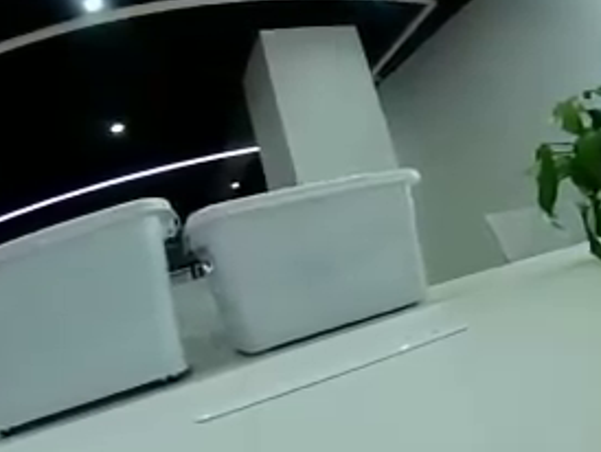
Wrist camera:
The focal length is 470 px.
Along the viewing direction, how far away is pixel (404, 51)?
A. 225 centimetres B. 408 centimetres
B. 408 centimetres
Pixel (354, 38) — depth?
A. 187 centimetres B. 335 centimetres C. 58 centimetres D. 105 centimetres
B. 335 centimetres
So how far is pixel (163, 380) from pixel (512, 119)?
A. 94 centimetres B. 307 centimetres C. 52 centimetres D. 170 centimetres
B. 307 centimetres
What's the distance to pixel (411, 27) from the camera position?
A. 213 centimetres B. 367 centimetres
B. 367 centimetres
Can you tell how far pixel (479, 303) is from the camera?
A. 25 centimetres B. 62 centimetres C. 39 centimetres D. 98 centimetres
B. 62 centimetres
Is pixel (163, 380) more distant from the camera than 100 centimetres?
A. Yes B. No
B. No
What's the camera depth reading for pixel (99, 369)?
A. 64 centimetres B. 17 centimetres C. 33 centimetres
A. 64 centimetres
